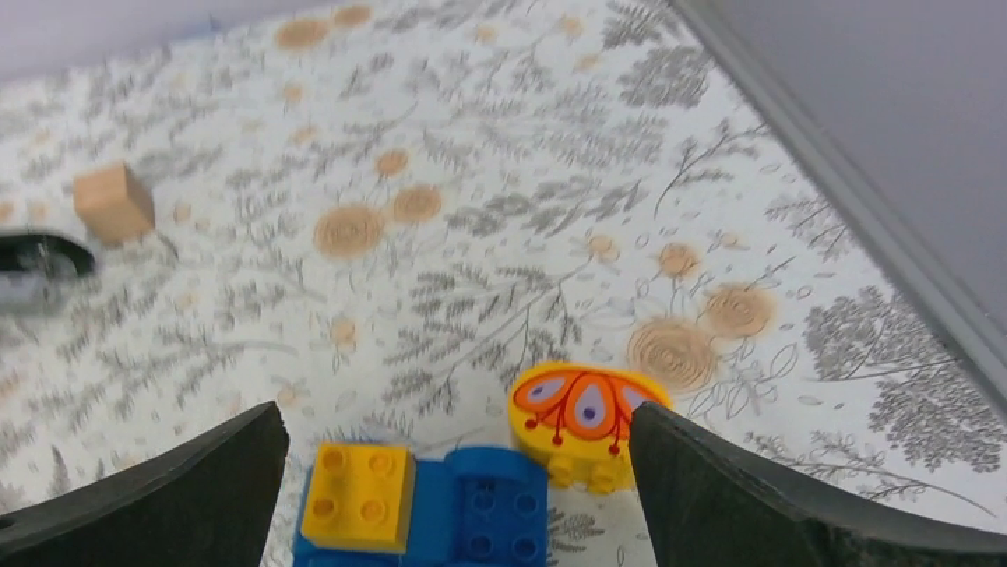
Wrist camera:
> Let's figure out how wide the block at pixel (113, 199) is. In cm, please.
About 3.9 cm
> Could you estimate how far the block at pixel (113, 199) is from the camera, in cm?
About 32.9 cm
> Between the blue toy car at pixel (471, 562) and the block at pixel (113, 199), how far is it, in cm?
About 27.4 cm
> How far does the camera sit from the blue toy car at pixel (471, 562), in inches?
About 8.6 in
